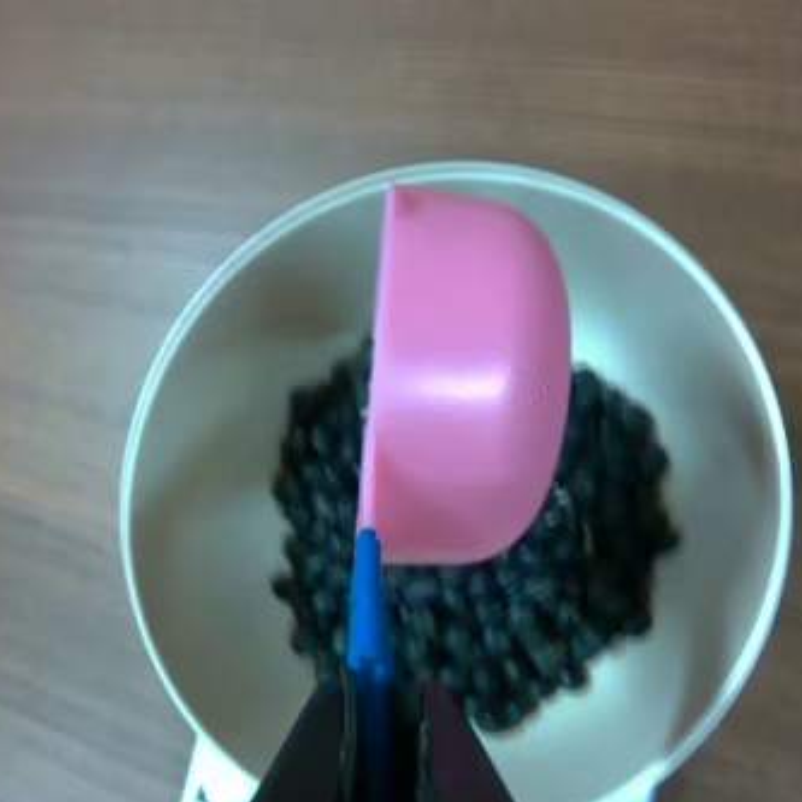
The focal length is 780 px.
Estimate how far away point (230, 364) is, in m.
0.24
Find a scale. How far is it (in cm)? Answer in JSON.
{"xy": [215, 793], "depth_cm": 28.0}
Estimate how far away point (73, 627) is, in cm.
33.5
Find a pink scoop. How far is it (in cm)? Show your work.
Pixel: (473, 321)
Endpoints: (453, 563), (485, 201)
Size in the image = √((485 − 453)² + (563 − 201)²) = 363 px
True size ≈ 6.4 cm
Distance = focal length × true size ÷ size in the image = 780 × 6.4 ÷ 363 = 13.8 cm
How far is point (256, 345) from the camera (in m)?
0.24
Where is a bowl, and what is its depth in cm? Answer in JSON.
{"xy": [275, 321], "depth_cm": 24.2}
